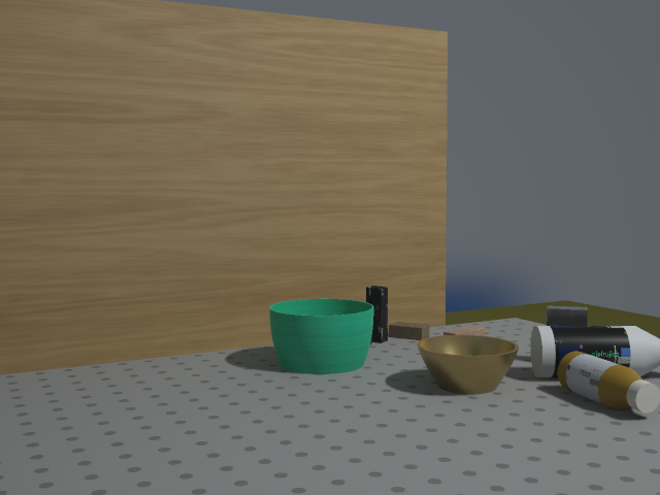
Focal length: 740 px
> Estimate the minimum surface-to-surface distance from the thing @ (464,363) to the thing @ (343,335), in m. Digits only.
0.079
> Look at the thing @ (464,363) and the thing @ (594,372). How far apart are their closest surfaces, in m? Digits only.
0.047
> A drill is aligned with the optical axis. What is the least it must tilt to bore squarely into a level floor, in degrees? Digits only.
85
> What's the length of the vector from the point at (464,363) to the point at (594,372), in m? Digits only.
0.134
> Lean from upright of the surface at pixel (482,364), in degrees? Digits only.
22
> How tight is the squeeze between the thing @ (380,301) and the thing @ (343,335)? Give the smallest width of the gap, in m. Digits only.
0.080
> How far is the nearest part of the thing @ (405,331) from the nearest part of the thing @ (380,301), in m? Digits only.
0.025
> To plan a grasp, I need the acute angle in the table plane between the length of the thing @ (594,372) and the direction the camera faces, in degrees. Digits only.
19
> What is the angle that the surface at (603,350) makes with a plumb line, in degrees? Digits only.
16
